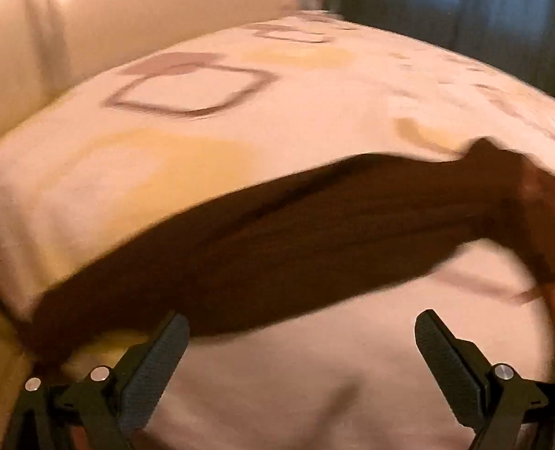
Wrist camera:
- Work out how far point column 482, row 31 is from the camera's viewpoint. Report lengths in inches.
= 67.9
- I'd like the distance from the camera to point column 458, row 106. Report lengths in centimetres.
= 39.5
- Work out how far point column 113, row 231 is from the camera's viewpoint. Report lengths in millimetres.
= 172
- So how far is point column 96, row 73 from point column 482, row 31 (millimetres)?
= 3162
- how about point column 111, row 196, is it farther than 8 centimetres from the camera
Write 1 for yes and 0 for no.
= 1
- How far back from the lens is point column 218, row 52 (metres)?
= 0.534
